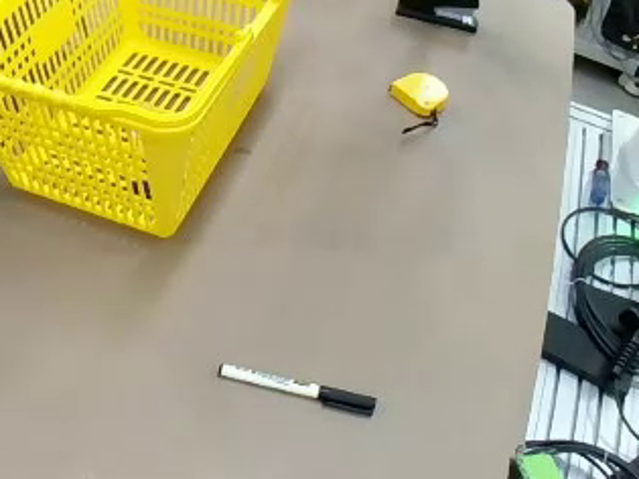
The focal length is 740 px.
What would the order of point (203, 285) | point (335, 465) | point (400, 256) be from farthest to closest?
1. point (400, 256)
2. point (203, 285)
3. point (335, 465)

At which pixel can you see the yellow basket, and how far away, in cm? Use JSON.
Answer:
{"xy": [124, 53], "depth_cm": 86.5}

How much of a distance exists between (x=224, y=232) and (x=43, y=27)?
0.285 m

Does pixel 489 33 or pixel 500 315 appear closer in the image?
pixel 500 315

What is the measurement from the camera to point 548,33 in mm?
1049

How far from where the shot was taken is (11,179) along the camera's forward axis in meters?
0.687

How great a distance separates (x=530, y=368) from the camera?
2.189 feet

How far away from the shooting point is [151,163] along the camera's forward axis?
58.9cm

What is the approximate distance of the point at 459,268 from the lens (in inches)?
28.71

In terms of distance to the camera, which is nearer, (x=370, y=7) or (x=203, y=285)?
(x=203, y=285)

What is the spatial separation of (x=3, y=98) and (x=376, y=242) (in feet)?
1.255

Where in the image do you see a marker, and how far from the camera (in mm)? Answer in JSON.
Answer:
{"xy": [297, 392], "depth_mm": 616}

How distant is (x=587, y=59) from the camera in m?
2.651

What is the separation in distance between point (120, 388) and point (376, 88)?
0.495m

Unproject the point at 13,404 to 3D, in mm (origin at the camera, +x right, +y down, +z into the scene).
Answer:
(-257, 139, 571)

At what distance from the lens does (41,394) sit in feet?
1.908

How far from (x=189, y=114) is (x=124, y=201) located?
151mm

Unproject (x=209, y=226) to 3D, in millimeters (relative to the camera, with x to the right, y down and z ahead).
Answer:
(-108, -13, 721)

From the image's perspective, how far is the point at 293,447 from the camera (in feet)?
1.920
